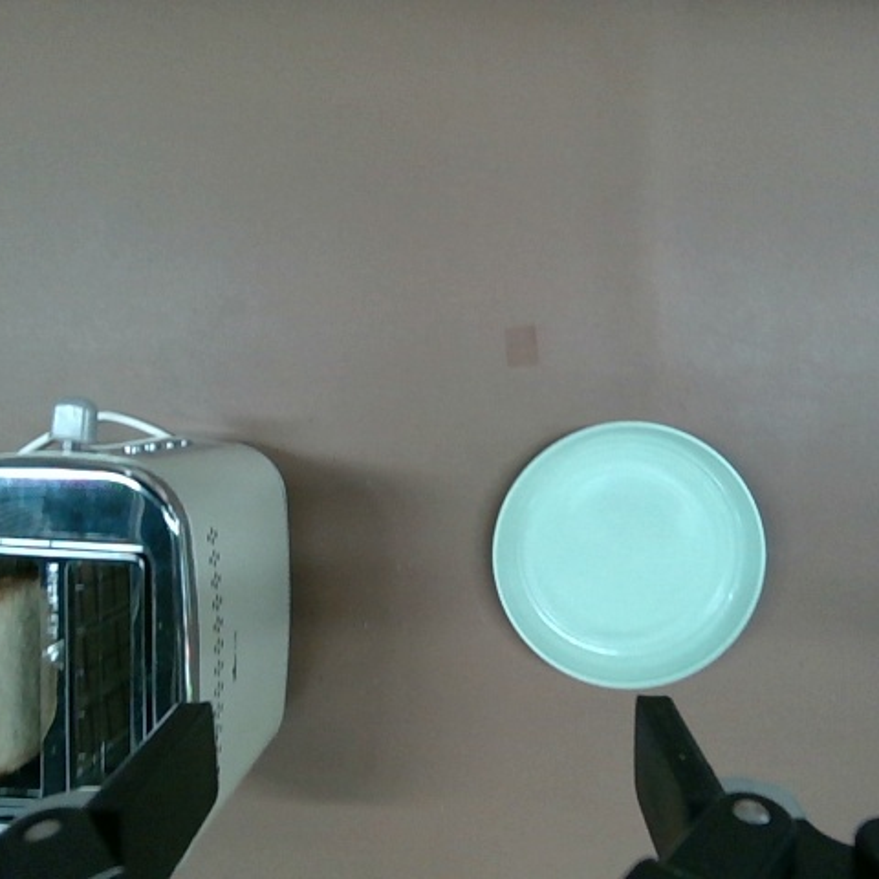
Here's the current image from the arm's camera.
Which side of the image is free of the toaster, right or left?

right

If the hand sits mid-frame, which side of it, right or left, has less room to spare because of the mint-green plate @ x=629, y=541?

right

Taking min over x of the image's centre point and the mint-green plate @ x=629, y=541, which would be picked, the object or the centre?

the centre

